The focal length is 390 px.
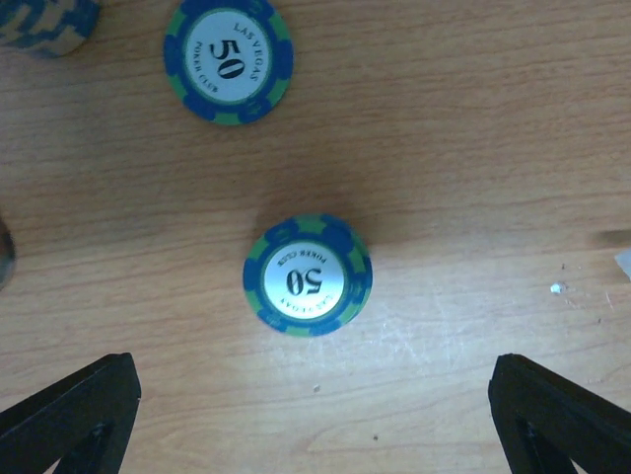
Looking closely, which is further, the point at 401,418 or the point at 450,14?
the point at 401,418

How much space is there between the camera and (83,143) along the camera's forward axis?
12.8 cm

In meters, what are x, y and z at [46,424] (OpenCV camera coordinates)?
(-0.045, 0.031, 0.064)

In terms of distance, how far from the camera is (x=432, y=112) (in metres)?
0.122

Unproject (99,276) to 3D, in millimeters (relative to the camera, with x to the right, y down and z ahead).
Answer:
(-78, 13, 140)

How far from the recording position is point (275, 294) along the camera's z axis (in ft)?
0.411

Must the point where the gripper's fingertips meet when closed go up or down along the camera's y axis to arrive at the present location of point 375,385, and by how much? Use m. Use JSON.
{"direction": "down", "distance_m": 0.022}

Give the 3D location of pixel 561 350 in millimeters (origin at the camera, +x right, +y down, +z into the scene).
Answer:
(92, 41, 141)

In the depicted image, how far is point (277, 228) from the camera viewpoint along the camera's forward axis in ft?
0.394

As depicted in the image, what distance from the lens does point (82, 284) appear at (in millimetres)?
141

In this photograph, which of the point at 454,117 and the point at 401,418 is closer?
the point at 454,117

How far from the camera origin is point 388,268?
13.5cm

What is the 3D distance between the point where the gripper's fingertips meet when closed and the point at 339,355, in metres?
0.052

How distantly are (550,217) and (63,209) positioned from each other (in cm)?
16.8

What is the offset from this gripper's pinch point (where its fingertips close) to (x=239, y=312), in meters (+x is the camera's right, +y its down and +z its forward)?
(-0.027, -0.007, 0.047)

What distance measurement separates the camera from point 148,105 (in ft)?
0.407

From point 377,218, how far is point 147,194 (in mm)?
79

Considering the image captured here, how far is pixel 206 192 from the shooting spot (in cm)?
13.1

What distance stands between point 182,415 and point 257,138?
11.2 centimetres

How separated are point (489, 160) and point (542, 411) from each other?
0.079 meters

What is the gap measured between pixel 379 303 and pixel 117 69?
11.7 centimetres

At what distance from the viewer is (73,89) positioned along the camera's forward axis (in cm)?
12.3

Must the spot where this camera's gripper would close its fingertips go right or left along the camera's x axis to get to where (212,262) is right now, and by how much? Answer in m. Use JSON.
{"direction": "left", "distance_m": 0.036}

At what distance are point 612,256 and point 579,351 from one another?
3.7 cm
